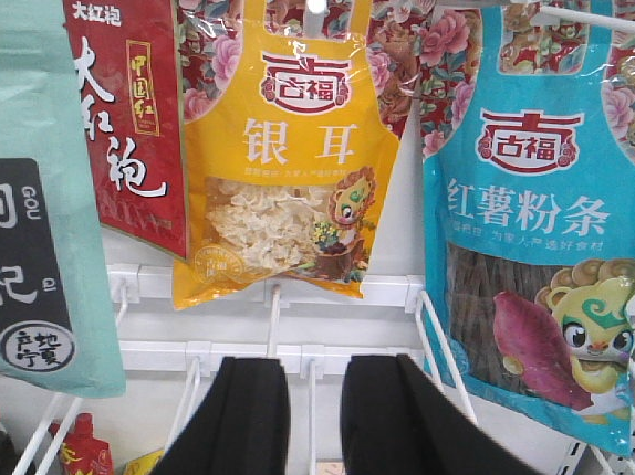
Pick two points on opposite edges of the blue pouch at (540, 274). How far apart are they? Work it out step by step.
Physical size ≈ 32.9 cm
Edges: (540, 30), (540, 421)
Size in the image = 421 - 30 = 391 px
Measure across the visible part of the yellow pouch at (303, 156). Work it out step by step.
Physical size ≈ 16.8 cm
Edges: (186, 147), (391, 163)
Size in the image = √((391 - 186)² + (163 - 147)²) = 206 px
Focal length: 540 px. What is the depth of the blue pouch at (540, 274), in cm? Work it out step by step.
Distance = focal length × physical size / size in the image = 540 × 32.9 / 391 = 45.4 cm
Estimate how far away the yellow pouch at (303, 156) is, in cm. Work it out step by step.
Distance = focal length × physical size / size in the image = 540 × 16.8 / 206 = 44.0 cm
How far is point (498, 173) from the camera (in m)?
0.426
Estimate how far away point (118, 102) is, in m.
0.399
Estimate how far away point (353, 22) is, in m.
0.397
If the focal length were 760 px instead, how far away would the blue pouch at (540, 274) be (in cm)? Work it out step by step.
Distance = focal length × physical size / size in the image = 760 × 32.9 / 391 = 63.9 cm
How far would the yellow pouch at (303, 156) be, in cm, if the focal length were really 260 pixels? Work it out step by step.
Distance = focal length × physical size / size in the image = 260 × 16.8 / 206 = 21.2 cm
